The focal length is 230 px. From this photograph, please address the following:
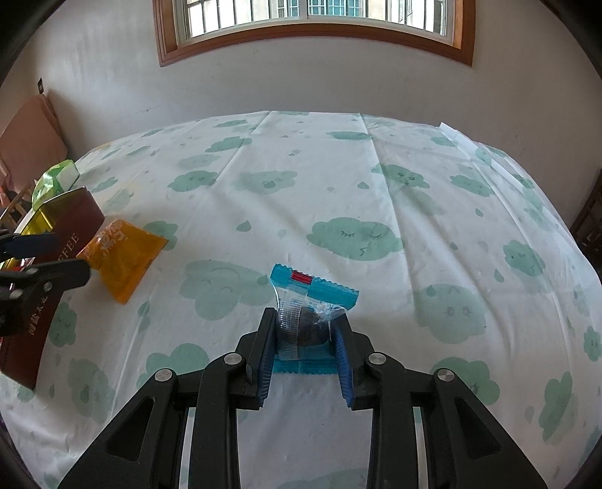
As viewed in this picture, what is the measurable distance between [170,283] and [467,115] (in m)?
1.272

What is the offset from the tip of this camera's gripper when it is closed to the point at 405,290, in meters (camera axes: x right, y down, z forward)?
(0.067, -0.013, 0.012)

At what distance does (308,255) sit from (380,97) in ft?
3.355

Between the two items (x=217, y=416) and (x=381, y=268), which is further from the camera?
(x=381, y=268)

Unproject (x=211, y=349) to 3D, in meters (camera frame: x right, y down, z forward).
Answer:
(-0.052, 0.055, 0.119)

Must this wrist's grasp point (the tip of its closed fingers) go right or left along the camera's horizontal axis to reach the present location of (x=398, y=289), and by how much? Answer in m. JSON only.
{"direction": "right", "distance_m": 0.062}

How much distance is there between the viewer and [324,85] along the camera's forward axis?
2.722ft

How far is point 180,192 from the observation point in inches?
8.85

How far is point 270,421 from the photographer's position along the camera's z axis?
94 mm

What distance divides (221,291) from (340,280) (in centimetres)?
7.8

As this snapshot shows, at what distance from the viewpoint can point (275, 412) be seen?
9.7cm

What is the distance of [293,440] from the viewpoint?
87 mm

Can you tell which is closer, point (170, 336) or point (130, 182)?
point (170, 336)

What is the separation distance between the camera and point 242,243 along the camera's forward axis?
0.172 m

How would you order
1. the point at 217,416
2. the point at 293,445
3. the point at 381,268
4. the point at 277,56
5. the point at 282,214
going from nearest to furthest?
1. the point at 217,416
2. the point at 293,445
3. the point at 381,268
4. the point at 282,214
5. the point at 277,56

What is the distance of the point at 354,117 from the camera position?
1.223 feet

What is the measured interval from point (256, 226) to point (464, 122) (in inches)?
46.77

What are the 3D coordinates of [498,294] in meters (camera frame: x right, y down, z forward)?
(0.154, 0.031, 0.132)

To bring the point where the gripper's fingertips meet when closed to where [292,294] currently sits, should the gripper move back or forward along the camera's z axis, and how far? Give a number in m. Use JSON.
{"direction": "back", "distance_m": 0.018}

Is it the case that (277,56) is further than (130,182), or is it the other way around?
(277,56)

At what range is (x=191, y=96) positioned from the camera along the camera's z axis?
92.0 cm

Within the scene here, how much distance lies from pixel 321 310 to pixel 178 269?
0.114m

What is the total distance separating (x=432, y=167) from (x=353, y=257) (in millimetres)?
200

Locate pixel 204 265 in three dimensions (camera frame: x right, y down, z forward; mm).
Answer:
(-71, 8, 159)

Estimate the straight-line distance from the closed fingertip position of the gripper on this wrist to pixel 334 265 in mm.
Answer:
45

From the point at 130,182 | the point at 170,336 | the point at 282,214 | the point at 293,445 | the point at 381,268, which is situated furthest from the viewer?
the point at 130,182

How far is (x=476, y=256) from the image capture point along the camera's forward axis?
0.157 m
